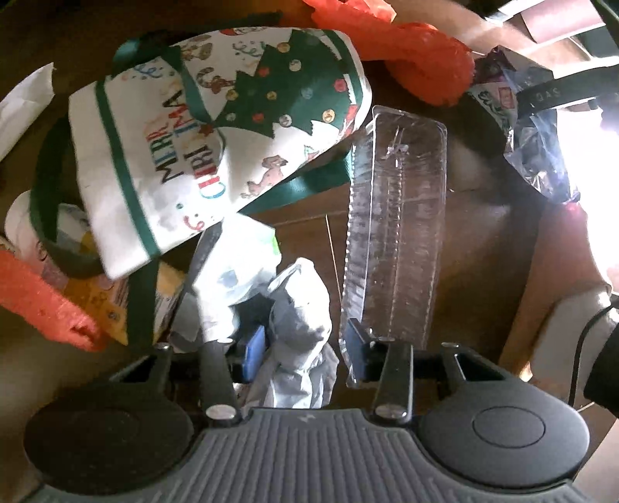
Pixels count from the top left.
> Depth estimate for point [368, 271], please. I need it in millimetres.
205 millimetres
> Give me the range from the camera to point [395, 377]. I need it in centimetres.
7.5 centimetres
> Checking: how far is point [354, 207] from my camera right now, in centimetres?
19.7 centimetres
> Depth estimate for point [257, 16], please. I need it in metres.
0.157 metres
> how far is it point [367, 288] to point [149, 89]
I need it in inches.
7.7 inches
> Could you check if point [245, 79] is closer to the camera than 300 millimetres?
yes
